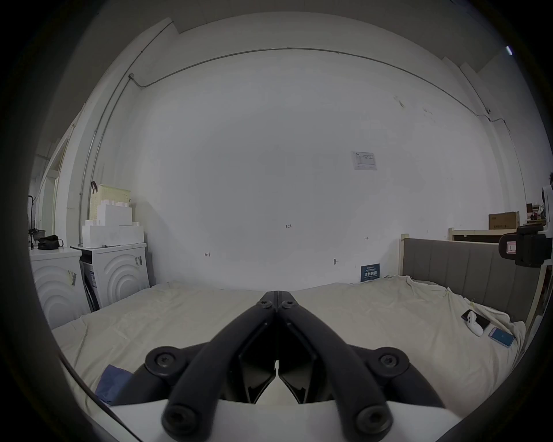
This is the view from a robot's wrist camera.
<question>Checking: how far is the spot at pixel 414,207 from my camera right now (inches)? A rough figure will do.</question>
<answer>Around 44 in.</answer>
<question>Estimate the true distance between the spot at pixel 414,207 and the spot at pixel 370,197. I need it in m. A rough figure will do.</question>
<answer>It comes to 0.49 m.</answer>
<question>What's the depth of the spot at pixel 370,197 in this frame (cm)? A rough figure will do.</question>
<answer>That's 116 cm.</answer>
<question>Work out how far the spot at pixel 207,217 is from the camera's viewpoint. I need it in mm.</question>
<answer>Its depth is about 1211 mm.</answer>
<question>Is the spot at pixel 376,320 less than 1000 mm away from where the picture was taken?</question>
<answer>yes</answer>
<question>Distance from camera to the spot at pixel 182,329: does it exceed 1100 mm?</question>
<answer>no</answer>
